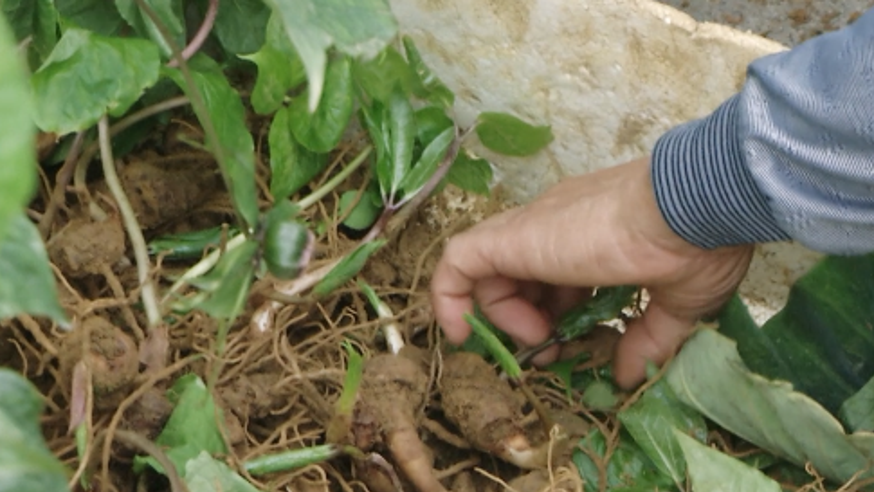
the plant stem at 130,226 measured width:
6mm
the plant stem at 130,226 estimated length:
96mm
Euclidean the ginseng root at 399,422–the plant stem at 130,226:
152mm
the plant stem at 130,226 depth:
909mm
